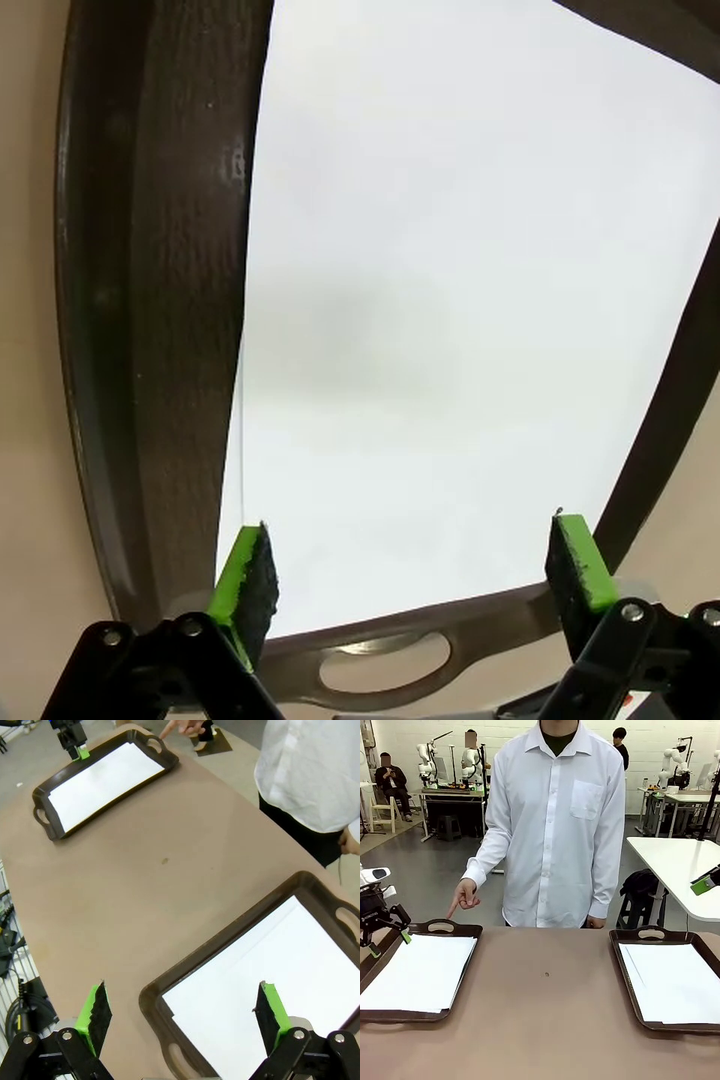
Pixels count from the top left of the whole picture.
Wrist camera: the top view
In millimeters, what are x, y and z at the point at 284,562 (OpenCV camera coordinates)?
(-34, 90, 228)

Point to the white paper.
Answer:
(474, 300)

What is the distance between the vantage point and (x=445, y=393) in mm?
211

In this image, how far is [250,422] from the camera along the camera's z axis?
0.189 meters

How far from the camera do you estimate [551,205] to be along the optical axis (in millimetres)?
186

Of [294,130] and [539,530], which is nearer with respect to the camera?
[294,130]

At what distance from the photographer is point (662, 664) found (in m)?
0.081

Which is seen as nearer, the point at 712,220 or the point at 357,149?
the point at 357,149

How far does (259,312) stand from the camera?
17.1 cm

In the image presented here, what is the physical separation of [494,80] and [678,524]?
38.1 centimetres

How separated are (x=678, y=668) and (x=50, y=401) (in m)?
0.195

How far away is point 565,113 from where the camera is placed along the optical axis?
0.556ft

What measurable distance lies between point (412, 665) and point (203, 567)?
0.190 meters

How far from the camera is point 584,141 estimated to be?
178 mm

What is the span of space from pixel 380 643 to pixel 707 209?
295 mm

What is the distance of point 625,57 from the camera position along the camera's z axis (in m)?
0.165

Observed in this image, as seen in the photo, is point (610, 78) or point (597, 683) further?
point (610, 78)

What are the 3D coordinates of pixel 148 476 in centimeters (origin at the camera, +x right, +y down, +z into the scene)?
(-7.9, 4.3, 18.8)
